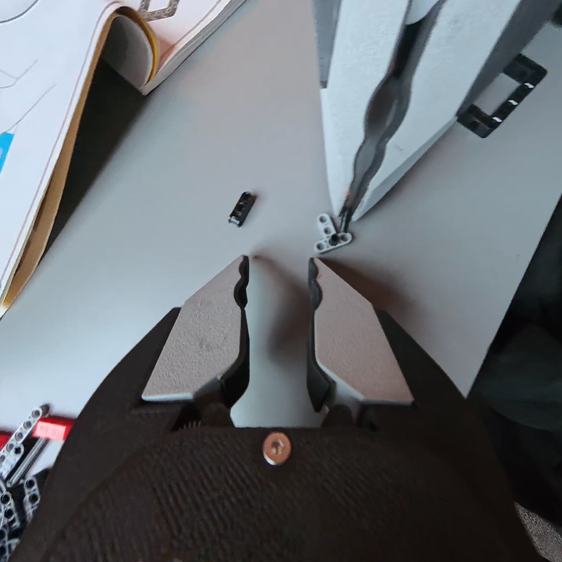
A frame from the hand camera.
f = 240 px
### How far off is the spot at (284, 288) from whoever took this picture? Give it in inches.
Roughly 6.1 in.

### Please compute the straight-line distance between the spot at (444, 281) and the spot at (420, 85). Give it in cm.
Looks like 10.4 cm.

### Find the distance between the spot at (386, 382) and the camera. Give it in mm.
Close to 67 mm.

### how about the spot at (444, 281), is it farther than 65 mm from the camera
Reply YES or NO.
YES

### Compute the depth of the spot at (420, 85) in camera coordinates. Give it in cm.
10.1 cm from the camera.

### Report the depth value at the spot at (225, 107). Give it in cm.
Somewhere near 17.5 cm.

